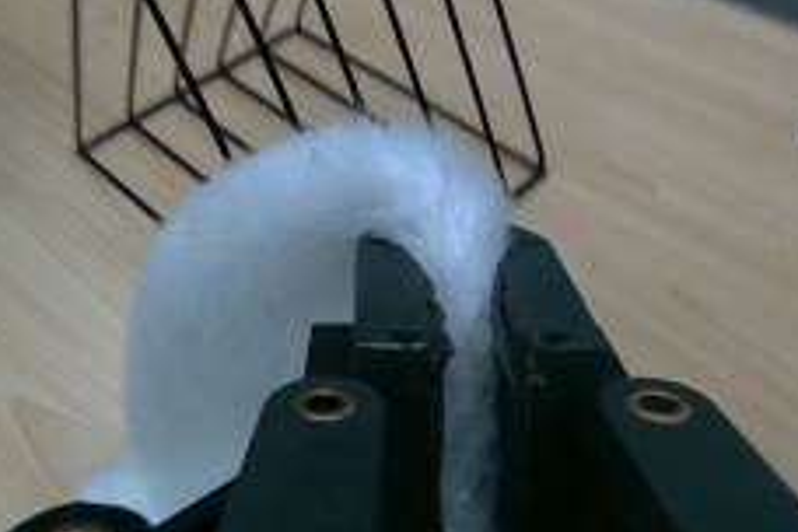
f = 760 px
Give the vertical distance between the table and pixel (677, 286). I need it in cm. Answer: 0.0 cm
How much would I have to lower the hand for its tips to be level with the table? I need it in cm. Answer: 18.8 cm
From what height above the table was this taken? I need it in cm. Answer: 27.7 cm
